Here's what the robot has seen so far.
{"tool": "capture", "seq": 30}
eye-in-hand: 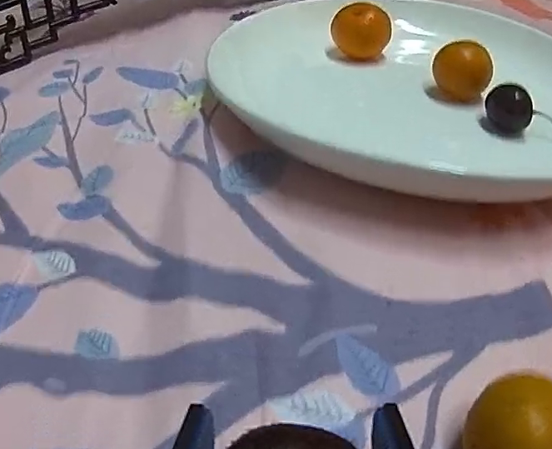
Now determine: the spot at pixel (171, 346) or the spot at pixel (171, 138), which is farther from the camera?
I'd go with the spot at pixel (171, 138).

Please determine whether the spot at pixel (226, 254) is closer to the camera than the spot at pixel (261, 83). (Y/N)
Y

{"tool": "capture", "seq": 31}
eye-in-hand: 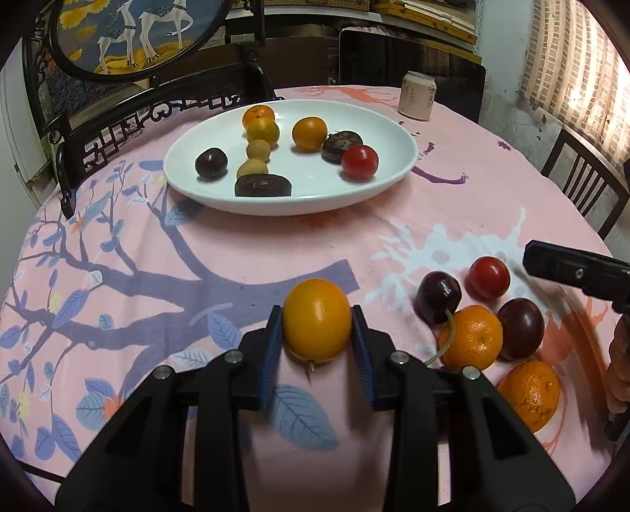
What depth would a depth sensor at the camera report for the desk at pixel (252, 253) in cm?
That's 16.0 cm.

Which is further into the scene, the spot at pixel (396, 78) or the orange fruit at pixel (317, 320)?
The spot at pixel (396, 78) is the farther one.

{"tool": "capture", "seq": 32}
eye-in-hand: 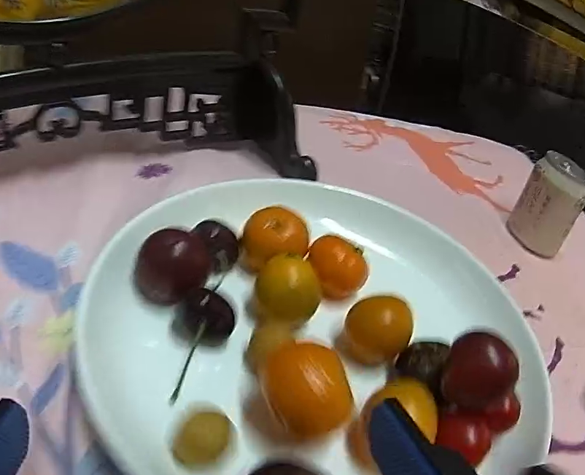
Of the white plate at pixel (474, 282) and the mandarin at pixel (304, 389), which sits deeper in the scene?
The white plate.

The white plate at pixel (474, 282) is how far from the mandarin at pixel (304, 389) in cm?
roughly 17.2 cm

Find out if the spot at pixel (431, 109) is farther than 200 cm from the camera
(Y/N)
N

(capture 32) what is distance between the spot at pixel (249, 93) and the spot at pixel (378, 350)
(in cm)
Roughly 25.5 cm.

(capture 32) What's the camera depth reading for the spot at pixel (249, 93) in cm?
That's 38.0 cm.

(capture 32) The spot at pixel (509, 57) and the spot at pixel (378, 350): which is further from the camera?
The more distant is the spot at pixel (509, 57).

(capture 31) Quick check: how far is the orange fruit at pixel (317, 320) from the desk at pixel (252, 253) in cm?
~8.0 cm

